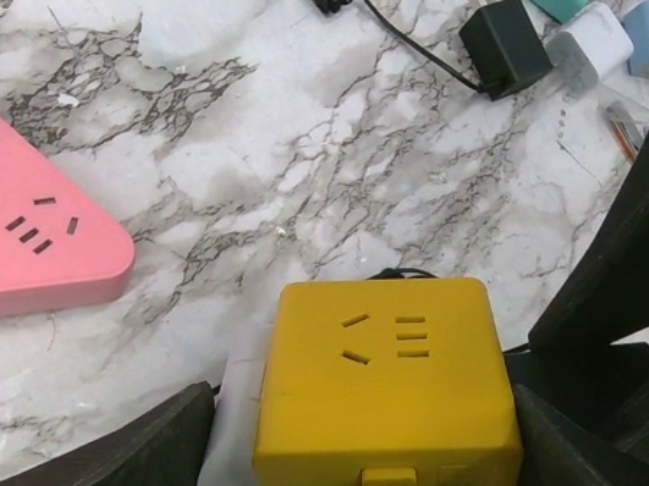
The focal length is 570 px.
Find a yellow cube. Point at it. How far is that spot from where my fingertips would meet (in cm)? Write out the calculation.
Where the fingertips would meet: pixel (356, 398), depth: about 14.9 cm
Yellow cube: pixel (388, 413), depth: about 12.4 cm
Ahead = object depth - fingertip depth = 12.4 - 14.9 = -2.5 cm
Right of the fingertips: about 0.8 cm
Down from the fingertips: about 0.0 cm
Distance = sqrt(ahead^2 + right^2 + down^2) = sqrt((-2.5)^2 + 0.8^2 + 0.0^2) = 2.6 cm
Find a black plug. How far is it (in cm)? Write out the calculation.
Position in the image: (501, 39)
Edges: (484, 7), (523, 89)
Apparent span = sqrt((523 - 484)^2 + (89 - 7)^2) = 91 px
Actual span: about 5.2 cm
Depth = focal length * actual span / apparent span = 570 * 5.2 / 91 = 32.6 cm
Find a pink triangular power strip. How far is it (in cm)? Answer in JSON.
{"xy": [13, 241], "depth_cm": 21.3}
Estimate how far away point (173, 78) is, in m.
0.278
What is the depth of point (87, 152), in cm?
25.9
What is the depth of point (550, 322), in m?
0.166
